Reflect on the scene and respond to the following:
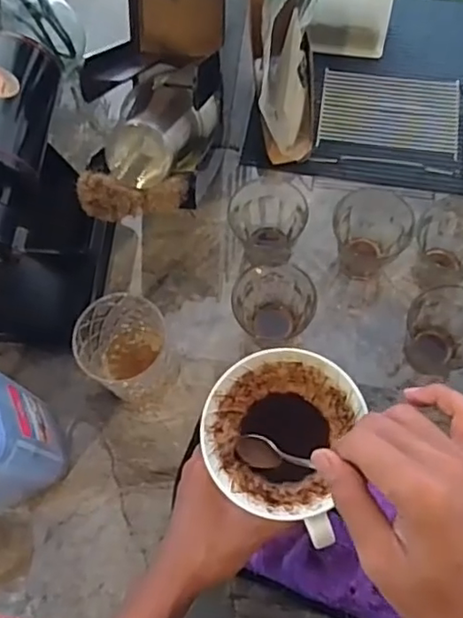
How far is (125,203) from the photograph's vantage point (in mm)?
525

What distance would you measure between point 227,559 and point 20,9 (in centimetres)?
61.0

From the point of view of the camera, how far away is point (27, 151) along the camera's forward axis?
1.687 ft

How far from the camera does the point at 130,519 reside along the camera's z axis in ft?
1.889

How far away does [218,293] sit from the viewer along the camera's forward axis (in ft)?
2.110

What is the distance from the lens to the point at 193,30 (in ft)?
2.098

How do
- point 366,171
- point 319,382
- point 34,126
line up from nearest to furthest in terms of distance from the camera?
point 319,382
point 34,126
point 366,171

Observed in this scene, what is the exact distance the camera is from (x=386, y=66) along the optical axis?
73.3 centimetres

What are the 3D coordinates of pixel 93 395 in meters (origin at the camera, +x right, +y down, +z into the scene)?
(-0.139, 0.087, 0.610)

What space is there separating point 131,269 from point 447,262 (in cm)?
34.5

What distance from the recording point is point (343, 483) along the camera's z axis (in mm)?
316

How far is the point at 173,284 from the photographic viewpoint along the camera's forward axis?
25.49 inches

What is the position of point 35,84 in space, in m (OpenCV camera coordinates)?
(-0.172, -0.198, 0.526)

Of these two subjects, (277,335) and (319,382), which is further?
(277,335)

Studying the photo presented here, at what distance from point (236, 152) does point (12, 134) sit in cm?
27.2

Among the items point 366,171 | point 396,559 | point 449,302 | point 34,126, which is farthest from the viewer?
point 366,171

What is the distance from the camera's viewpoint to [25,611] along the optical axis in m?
0.550

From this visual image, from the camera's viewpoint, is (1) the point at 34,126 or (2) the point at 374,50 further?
(2) the point at 374,50

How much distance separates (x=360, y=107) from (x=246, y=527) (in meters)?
0.466

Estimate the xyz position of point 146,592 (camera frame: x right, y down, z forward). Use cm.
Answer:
(-6.2, 20.8, 44.7)

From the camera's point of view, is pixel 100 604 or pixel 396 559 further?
pixel 100 604

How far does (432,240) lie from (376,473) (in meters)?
0.399

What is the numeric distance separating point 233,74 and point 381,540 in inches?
23.26
